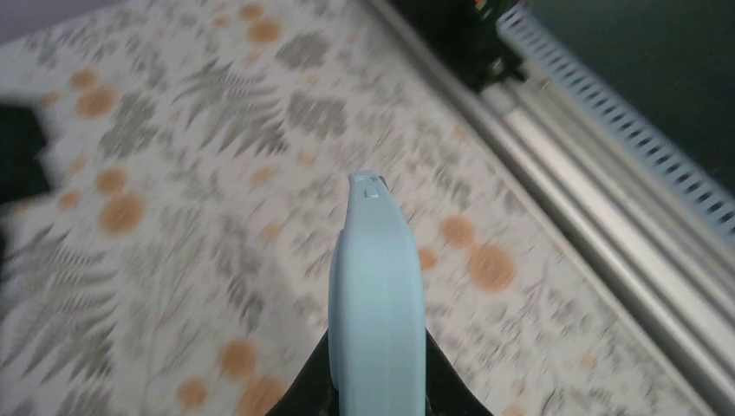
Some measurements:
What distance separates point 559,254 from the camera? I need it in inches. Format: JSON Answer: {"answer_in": 12.3}
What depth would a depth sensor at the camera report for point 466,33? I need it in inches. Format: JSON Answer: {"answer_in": 15.3}
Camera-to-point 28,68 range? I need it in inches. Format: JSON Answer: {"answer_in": 16.6}
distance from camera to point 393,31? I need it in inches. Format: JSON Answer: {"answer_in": 16.8}
